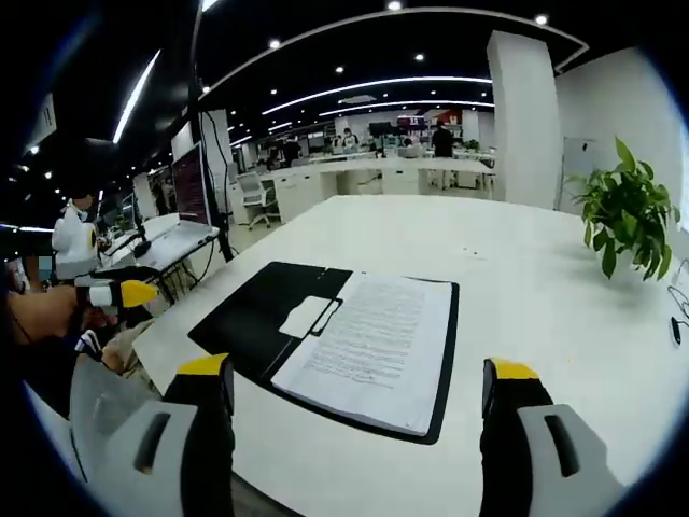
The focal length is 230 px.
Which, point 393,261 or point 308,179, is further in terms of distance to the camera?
point 308,179

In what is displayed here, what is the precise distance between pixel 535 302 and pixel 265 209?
348.8 centimetres

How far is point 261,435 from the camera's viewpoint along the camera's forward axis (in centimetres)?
20.3

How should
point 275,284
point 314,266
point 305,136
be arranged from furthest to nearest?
point 305,136 > point 314,266 > point 275,284

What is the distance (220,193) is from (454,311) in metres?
4.294

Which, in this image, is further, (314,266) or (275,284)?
(314,266)

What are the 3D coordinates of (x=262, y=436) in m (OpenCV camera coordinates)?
(-0.112, 0.211, 0.201)

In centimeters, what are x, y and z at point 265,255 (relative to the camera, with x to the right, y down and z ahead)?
(-27.5, -2.5, 67.2)

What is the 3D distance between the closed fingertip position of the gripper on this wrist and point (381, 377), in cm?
17.9

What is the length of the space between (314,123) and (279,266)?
593.2 cm

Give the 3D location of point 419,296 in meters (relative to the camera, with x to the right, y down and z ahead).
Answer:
(0.131, 0.065, 0.436)

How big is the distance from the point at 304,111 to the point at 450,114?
4.014 meters

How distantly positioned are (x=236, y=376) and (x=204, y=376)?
0.870 ft

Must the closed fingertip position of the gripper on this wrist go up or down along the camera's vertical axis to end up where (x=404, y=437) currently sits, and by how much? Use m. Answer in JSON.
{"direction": "down", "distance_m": 0.140}

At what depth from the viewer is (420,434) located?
0.651 feet

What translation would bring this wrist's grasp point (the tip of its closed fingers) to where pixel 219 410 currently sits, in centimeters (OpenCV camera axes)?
(-5.6, -0.5, -6.3)

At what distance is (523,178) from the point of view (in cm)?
194.9

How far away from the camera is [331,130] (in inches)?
207.53

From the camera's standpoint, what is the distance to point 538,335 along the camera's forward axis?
1.004ft

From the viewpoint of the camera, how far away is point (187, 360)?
0.298 metres

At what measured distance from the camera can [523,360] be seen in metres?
0.269

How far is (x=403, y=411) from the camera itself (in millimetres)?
227

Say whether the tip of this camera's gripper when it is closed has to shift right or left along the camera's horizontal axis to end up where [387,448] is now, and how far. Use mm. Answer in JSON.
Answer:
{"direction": "right", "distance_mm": 34}

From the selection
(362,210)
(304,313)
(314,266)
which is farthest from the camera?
(362,210)

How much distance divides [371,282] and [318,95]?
218.70 inches

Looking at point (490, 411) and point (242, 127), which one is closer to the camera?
point (490, 411)

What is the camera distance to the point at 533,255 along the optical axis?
595mm
